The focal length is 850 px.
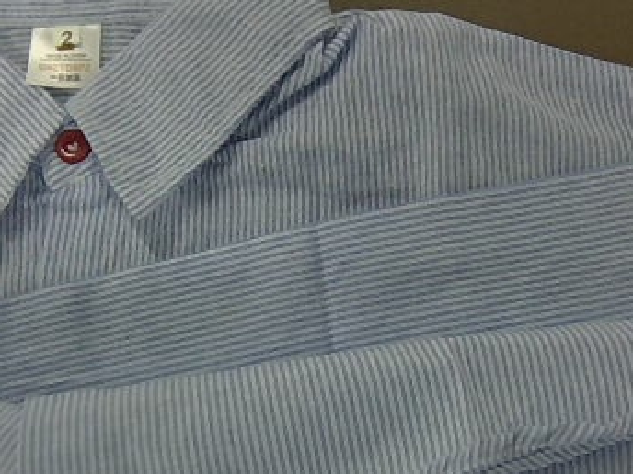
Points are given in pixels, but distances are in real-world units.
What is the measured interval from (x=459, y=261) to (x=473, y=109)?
0.179 feet

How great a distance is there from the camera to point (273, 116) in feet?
0.96

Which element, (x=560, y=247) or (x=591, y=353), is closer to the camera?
(x=591, y=353)

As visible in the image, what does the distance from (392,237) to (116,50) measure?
0.395ft

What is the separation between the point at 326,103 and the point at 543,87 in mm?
77

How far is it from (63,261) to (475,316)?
137 mm

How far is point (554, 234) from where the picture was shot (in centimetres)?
27.9

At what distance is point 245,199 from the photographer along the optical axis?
0.947 ft

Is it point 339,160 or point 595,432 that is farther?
point 339,160

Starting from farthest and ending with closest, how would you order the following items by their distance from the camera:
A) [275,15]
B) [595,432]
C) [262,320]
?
1. [275,15]
2. [262,320]
3. [595,432]

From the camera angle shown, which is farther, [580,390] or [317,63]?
[317,63]

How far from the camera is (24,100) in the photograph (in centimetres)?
29.6

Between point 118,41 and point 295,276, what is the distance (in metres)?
0.11

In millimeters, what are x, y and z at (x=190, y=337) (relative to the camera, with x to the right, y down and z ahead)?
(-41, 33, 279)

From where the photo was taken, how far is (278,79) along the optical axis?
0.29 metres

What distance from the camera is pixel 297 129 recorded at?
0.954 feet

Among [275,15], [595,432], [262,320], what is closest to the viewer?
[595,432]

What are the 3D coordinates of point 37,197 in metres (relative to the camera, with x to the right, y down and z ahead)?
(-0.093, -0.013, 0.287)

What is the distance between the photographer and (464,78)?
0.30 m

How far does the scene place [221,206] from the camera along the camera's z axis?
0.29 metres

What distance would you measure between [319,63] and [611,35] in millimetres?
104

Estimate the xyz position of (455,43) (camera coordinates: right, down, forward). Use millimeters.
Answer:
(49, -68, 302)

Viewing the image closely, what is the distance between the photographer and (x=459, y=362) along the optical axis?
0.788ft
